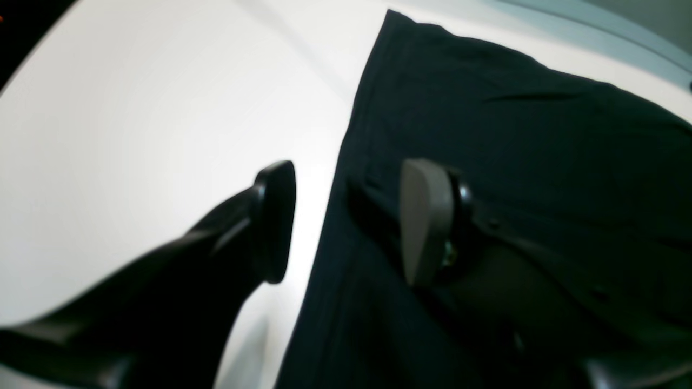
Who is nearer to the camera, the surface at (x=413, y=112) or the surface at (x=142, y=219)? The surface at (x=142, y=219).
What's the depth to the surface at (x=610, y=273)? 22.4 centimeters.
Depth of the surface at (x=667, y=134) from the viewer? 30.3 centimeters.
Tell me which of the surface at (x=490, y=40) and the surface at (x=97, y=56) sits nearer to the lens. The surface at (x=97, y=56).
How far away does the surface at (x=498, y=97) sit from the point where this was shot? 29.3 centimeters.
